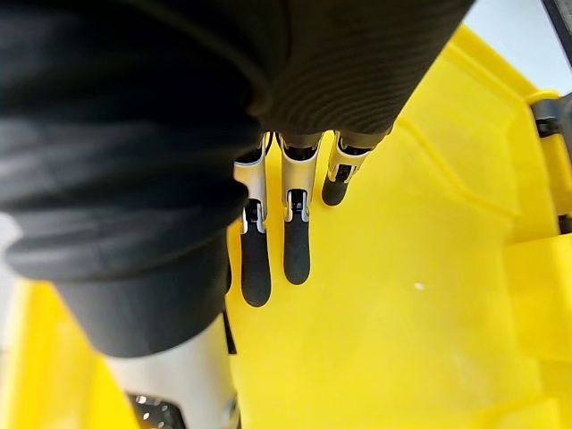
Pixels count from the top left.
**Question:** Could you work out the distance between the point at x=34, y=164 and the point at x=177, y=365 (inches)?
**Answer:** 1.9 in

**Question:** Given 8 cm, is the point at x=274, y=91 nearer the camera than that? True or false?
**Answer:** true

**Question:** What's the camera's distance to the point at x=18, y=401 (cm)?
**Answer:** 9.8 cm

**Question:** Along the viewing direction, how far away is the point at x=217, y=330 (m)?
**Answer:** 0.067 m

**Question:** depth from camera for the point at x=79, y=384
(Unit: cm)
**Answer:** 11.1 cm

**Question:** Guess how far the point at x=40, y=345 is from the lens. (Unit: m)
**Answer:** 0.103 m

